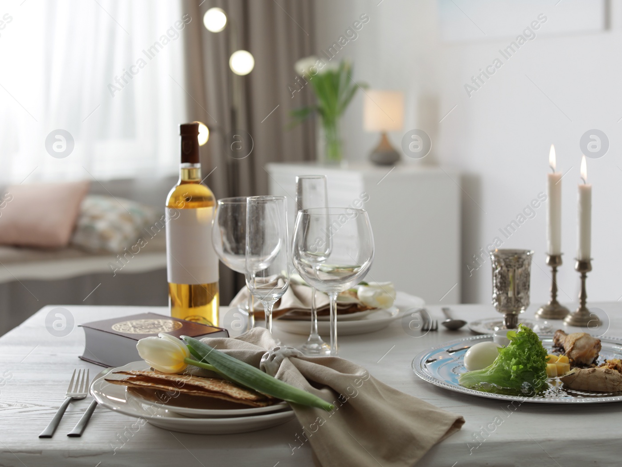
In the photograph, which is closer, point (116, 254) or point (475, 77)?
point (475, 77)

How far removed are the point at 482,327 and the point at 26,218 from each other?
2713 millimetres

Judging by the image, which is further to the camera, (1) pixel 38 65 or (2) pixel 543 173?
(1) pixel 38 65

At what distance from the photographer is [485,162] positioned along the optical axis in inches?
112

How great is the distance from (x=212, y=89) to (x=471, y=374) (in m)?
3.28

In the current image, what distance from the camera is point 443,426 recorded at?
28.6 inches

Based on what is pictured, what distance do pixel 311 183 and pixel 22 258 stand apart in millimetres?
2440

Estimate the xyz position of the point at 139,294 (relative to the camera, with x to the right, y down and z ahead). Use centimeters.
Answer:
(-93, 33, 367)

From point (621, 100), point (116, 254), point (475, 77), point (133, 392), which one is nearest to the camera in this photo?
point (133, 392)

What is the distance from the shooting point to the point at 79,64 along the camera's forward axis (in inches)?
145

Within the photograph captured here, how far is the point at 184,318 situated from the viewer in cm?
112

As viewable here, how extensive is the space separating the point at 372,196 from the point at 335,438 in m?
2.21

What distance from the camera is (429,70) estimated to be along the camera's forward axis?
126 inches

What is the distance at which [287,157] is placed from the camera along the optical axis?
13.5ft

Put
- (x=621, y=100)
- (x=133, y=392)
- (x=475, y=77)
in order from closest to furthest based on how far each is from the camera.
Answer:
(x=133, y=392), (x=621, y=100), (x=475, y=77)

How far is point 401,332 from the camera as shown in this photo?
1.16 metres

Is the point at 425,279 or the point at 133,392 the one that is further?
the point at 425,279

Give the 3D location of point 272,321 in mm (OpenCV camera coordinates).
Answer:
(-67, 154, 1176)

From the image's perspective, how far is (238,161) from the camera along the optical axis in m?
4.00

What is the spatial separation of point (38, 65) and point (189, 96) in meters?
0.82

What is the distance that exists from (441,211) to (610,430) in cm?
224

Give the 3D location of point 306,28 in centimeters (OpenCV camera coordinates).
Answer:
(-3, -125, 410)

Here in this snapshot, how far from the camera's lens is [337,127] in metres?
3.58
